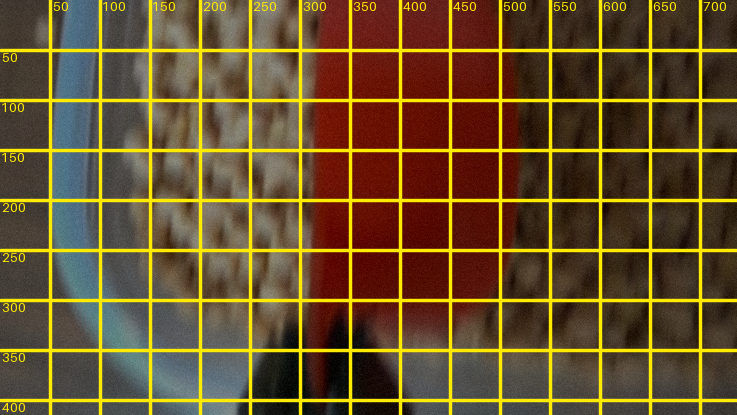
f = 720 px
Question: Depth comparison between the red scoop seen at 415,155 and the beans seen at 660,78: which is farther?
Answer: the beans

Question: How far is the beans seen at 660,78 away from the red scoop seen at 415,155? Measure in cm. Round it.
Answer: approximately 7 cm

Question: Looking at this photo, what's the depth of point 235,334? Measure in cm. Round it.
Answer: approximately 14 cm

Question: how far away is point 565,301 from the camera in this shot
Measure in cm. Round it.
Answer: approximately 15 cm

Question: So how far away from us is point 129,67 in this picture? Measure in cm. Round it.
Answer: approximately 14 cm

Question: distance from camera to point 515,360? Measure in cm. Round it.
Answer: approximately 14 cm

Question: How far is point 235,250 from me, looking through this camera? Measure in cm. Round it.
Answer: approximately 15 cm

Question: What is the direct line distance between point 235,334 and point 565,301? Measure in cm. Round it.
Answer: approximately 7 cm

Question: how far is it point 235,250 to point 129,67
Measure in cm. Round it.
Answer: approximately 4 cm

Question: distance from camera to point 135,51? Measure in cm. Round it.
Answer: approximately 14 cm

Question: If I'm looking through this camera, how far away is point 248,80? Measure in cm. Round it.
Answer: approximately 15 cm

